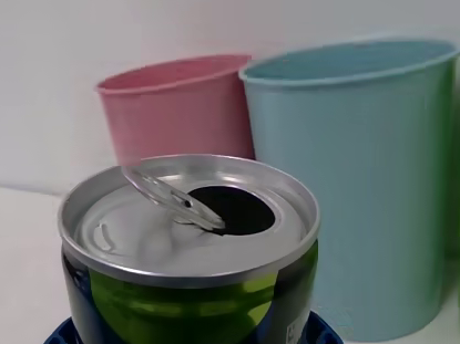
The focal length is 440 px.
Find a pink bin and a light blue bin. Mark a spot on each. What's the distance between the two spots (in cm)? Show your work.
Pink bin: at (207, 103), depth ≈ 38.0 cm
Light blue bin: at (376, 139), depth ≈ 29.2 cm
Difference in the image plane ≈ 11.6 cm
Depth difference = 38.0 − 29.2 = 8.8 cm
Total distance = √(difference in the image plane² + depth difference²) = √(11.6² + 8.8²) = 14.6 cm
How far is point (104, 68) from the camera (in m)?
0.600
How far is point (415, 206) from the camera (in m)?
0.316
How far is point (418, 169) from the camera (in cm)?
30.5
